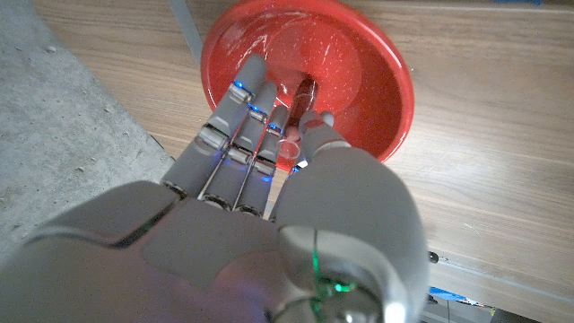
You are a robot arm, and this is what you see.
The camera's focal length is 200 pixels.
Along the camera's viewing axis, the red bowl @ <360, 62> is 16.2 cm out.
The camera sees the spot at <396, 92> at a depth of 12.6 cm.
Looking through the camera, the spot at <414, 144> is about 21.3 cm away.
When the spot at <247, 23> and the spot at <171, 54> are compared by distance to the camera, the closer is the spot at <247, 23>.
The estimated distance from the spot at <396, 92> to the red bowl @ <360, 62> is 5.1 cm.
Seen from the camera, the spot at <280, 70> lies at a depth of 19.1 cm.
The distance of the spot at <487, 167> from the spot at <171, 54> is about 35.5 cm.
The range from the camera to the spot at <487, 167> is 20.6 cm.
